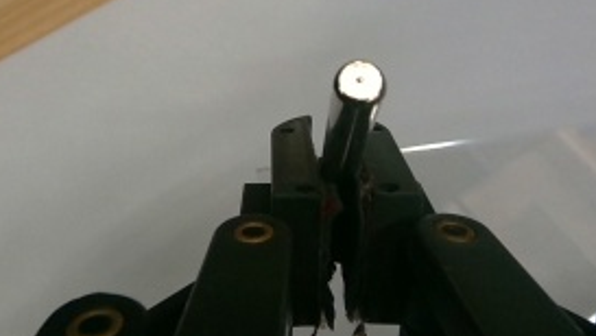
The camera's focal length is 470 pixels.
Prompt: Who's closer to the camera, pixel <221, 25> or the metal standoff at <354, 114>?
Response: The metal standoff at <354, 114> is the nearer one.

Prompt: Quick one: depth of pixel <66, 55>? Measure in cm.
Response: Close to 21.1 cm.

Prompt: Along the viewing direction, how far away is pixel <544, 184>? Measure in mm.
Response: Depth: 187 mm.

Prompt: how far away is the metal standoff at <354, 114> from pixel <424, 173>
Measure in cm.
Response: 12.0 cm

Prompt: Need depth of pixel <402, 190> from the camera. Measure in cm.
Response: Maybe 8.2 cm.

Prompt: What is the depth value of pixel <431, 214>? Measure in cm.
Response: Maybe 7.9 cm.

